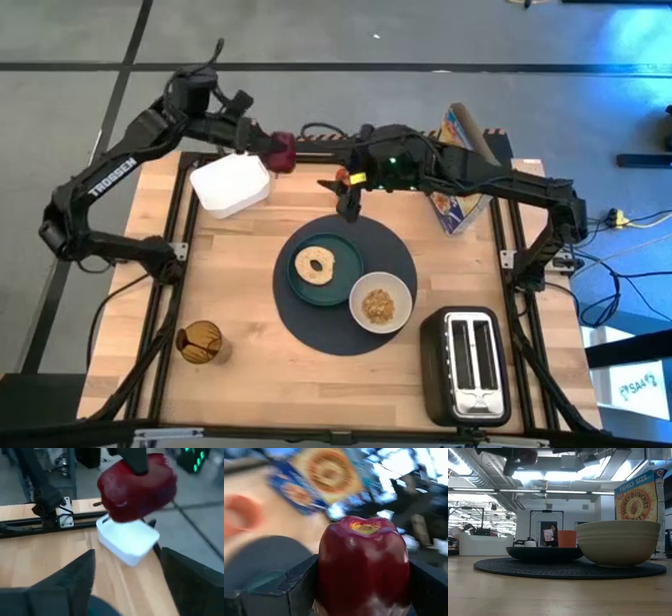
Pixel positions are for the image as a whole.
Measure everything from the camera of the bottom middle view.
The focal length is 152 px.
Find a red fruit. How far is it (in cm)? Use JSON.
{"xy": [364, 566], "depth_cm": 7.6}
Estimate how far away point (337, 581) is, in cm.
8.0
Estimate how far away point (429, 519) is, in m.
0.233
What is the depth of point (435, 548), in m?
0.248
